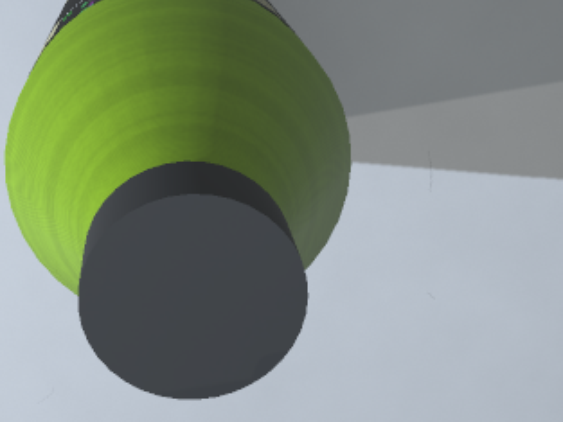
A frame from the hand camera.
- range the bottle at <178, 230> to point <119, 60> (centimeters): 4.3
- range point <391, 198> to point <420, 275> (centimeters): 3.1
- range point <312, 237> to point <134, 6> (centimeters): 4.9
- range point <466, 65> to point <439, 397> (centimeters): 12.1
- farther target (point <134, 6>, the bottle at <178, 230>): point <134, 6>
- more distant: point <391, 198> or point <119, 60>: point <391, 198>
